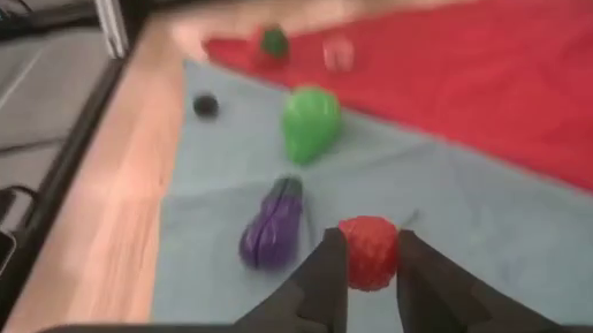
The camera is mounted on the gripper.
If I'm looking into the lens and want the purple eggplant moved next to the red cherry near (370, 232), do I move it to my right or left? left
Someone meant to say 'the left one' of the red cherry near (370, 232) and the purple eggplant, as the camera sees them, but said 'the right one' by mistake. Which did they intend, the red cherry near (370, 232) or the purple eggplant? the purple eggplant
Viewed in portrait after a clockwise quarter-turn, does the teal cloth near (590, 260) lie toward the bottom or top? bottom
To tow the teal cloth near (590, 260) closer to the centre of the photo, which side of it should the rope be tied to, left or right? left
